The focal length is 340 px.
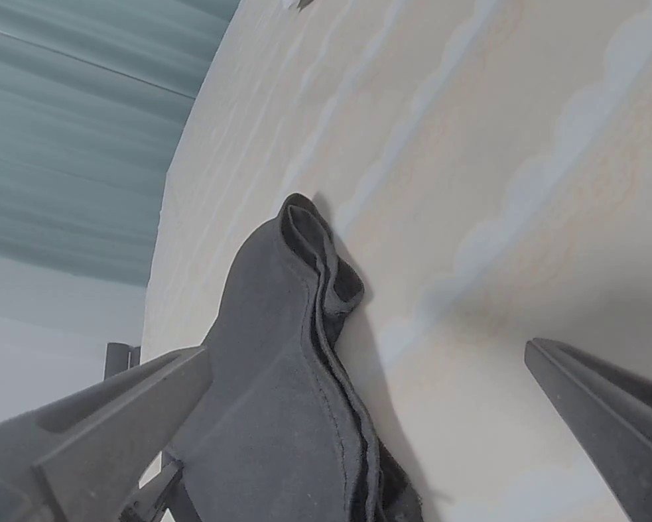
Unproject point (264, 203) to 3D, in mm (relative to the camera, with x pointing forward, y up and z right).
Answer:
(304, 49, -55)

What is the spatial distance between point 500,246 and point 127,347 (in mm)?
2679

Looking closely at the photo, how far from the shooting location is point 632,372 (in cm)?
6.9

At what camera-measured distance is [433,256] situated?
13.5 cm

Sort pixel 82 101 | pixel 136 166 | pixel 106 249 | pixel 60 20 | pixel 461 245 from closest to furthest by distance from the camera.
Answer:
pixel 461 245 → pixel 60 20 → pixel 82 101 → pixel 136 166 → pixel 106 249

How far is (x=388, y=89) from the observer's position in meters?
0.17

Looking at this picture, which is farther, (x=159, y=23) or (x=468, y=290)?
(x=159, y=23)

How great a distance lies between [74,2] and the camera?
1.01 meters

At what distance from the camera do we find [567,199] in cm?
8.8

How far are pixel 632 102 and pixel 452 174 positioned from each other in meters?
0.07

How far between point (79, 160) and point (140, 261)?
0.89 metres

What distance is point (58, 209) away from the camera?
181.4cm

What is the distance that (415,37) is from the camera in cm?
15.6

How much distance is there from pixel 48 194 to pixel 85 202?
0.23 meters

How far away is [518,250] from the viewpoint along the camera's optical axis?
103 millimetres

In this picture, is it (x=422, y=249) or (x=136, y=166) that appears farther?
(x=136, y=166)

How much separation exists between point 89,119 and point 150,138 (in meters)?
0.33

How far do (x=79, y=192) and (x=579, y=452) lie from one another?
2.31 m

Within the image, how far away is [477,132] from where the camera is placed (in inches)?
4.70

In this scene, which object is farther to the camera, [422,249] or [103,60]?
[103,60]

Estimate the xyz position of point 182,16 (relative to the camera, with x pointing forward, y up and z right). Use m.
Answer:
(1.191, 1.010, -0.655)

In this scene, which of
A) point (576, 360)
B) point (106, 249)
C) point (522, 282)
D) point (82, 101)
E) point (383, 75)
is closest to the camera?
point (576, 360)

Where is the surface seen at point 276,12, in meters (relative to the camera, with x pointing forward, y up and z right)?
(0.434, 0.371, -0.085)
